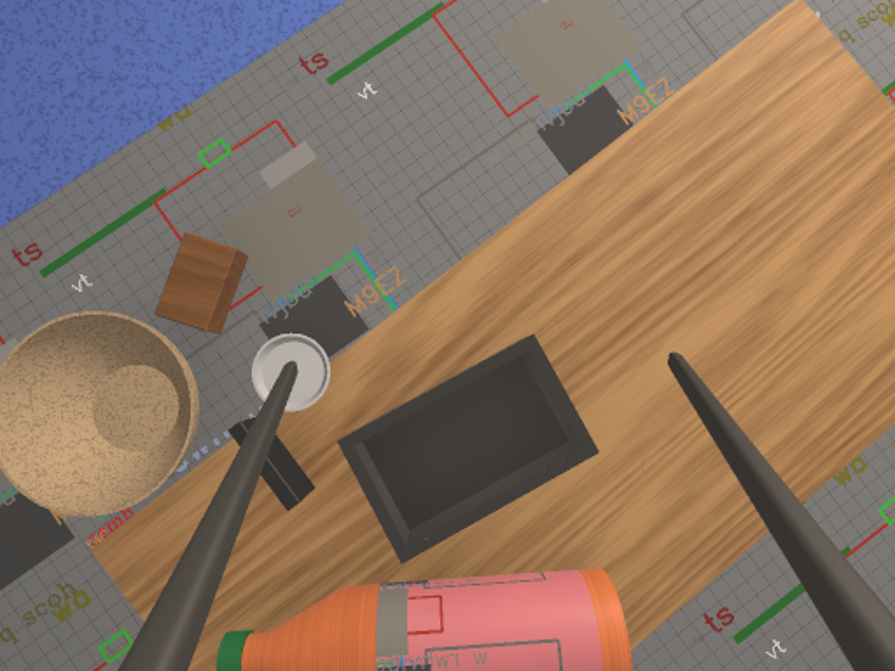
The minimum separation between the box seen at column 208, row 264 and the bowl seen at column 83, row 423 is 0.5 inches.
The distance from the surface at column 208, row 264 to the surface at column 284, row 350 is 2.8 inches.
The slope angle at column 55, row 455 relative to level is 56 degrees.
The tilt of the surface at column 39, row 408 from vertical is 33 degrees.
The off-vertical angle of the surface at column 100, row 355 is 41 degrees.
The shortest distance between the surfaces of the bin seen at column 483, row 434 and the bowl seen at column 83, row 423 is 3.2 inches.
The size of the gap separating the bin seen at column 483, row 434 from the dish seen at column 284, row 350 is 1.1 inches.
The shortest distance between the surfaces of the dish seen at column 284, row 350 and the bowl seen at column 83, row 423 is 1.3 inches.
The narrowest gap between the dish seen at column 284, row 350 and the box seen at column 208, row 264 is 1.2 inches.
